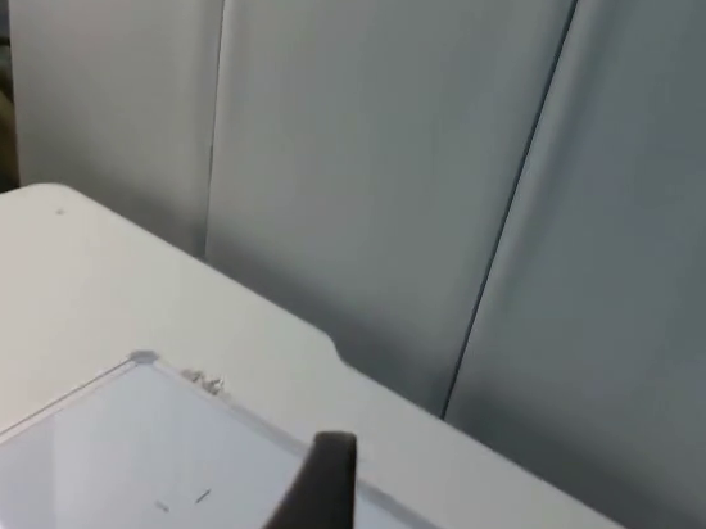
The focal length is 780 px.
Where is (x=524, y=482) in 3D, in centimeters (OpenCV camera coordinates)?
(16.8, 21.3, 76.4)

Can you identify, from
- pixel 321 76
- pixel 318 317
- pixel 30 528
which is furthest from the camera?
pixel 318 317

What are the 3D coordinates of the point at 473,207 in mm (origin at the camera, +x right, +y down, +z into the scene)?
(117, -56, 764)

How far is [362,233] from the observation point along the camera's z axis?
0.867 m

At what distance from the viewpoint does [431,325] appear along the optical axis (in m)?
0.857

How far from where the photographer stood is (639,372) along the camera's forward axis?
2.374 feet

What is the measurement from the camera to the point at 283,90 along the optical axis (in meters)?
0.857

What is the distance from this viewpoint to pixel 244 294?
3.117ft

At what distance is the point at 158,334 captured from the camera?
851mm

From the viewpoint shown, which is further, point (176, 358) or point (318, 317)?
point (318, 317)

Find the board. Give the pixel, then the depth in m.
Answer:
(100,462), 0.673 m

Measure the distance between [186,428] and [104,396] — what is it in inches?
3.44

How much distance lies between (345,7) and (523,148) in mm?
224

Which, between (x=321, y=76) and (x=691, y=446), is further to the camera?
(x=321, y=76)

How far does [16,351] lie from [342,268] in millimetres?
355

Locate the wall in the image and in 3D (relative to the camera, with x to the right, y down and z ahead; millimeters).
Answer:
(394, 167), at (43, -100, 804)

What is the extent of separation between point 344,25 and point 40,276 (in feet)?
1.463

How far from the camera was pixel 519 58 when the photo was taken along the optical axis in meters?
0.678

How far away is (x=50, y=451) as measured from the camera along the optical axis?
2.213ft
